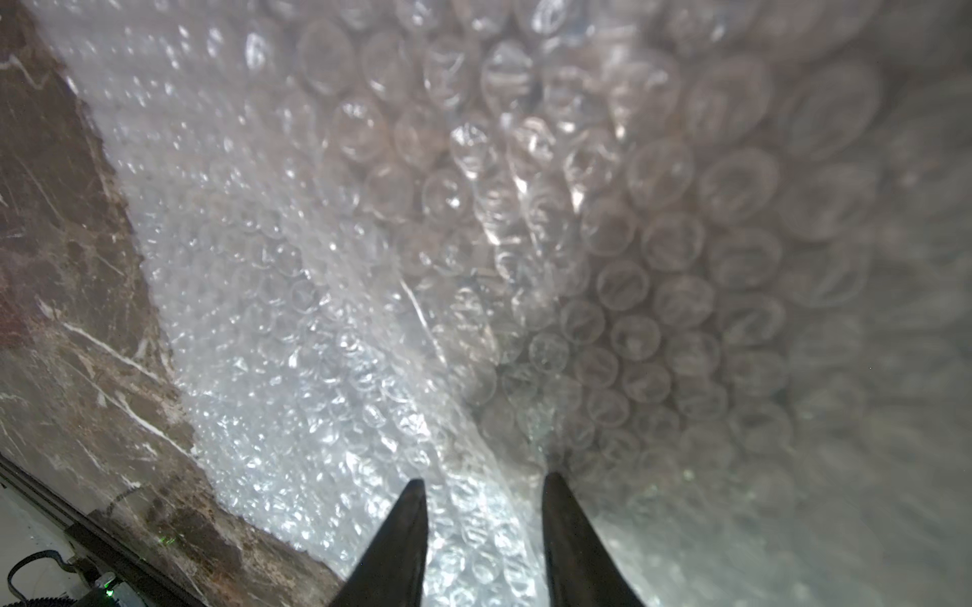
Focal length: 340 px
By how much should the gripper move forward to bring its tips level with the bubble wrap at <521, 236>? [m]
0.011 m.
Per the end effector's camera, does it need to go up or down to point at the bubble wrap at <521, 236>?
Up.
Which direction and how far sideways to align the fingertips with the bubble wrap at <521, 236>? [m]
Right 0.008 m.
